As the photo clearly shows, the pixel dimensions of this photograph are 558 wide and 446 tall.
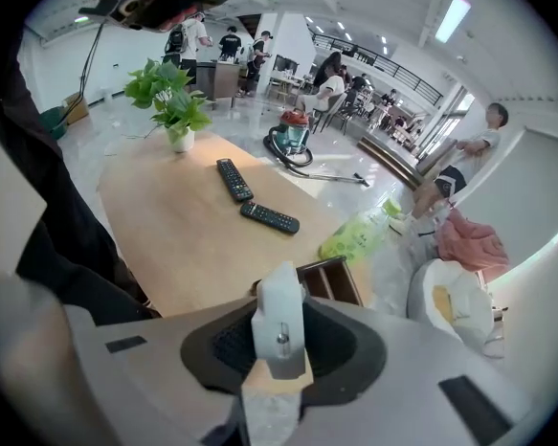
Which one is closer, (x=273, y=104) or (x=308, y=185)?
(x=308, y=185)

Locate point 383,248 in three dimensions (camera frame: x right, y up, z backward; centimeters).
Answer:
(93.2, -22.7, -110.5)

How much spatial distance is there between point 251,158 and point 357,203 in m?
1.253

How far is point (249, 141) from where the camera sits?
5.010 ft

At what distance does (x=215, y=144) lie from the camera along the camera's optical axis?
51.6 cm

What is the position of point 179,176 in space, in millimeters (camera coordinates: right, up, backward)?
(-301, 140, -378)

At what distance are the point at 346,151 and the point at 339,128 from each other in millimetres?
1475

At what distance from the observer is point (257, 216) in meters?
0.355

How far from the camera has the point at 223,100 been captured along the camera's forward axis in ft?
7.878

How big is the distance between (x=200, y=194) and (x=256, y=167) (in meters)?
0.217

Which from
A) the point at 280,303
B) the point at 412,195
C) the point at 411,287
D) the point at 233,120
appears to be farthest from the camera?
the point at 412,195

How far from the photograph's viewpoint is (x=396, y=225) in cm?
137.3

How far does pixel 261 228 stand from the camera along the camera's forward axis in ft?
1.161

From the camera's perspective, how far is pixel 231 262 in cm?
28.6

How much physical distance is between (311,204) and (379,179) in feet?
7.350

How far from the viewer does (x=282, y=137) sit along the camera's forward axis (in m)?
1.413

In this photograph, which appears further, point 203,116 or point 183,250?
point 203,116

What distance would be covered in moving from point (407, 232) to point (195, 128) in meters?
2.110

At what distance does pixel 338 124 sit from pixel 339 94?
5.418ft

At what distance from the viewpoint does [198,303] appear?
0.225 m

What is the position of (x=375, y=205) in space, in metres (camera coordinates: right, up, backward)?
(1.116, 0.208, -1.468)

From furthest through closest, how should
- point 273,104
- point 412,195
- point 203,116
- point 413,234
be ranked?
1. point 273,104
2. point 412,195
3. point 413,234
4. point 203,116

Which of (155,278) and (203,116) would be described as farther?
(203,116)
